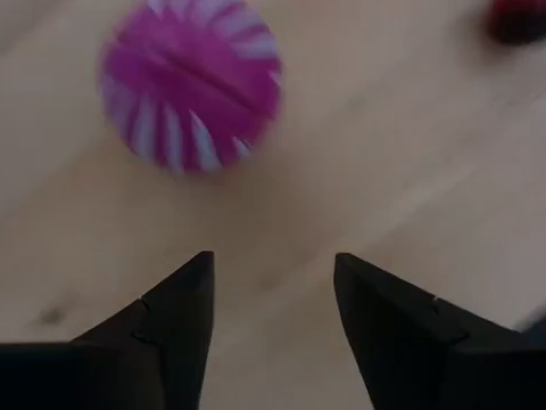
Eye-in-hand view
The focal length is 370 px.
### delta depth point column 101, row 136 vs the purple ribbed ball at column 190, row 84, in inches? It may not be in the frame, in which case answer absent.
1.4 inches

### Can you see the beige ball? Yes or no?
No

